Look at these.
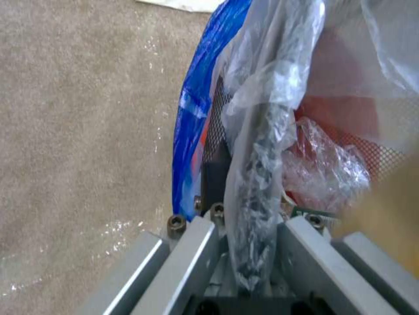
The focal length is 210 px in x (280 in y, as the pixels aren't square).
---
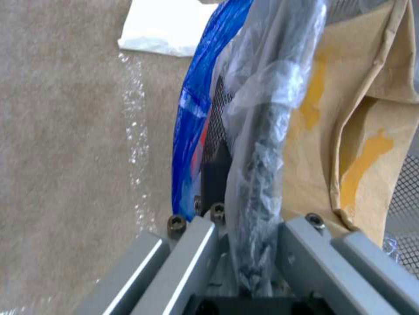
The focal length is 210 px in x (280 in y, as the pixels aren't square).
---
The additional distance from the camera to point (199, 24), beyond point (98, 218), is 71 mm.
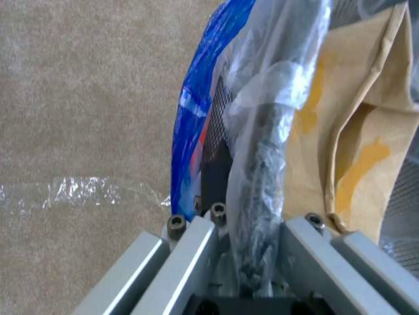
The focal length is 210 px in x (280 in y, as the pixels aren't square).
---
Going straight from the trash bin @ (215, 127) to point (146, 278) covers 89 mm.
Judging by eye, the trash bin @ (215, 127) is 145 mm from the camera.
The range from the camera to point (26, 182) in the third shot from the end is 354 mm.
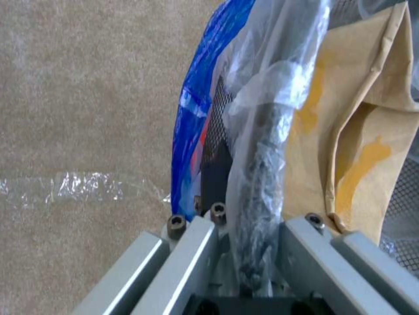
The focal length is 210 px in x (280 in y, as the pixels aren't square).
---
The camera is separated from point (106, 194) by 436 mm.
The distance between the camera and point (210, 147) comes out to 144 mm.
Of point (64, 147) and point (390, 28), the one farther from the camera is point (64, 147).
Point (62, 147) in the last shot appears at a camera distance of 413 mm.
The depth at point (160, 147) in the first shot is 454 mm.
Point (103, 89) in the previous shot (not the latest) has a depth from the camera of 460 mm.
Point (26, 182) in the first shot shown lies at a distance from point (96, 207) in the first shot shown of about 112 mm.
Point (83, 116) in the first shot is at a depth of 400 mm.
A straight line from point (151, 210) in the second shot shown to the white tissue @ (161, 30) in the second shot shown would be 284 mm long.
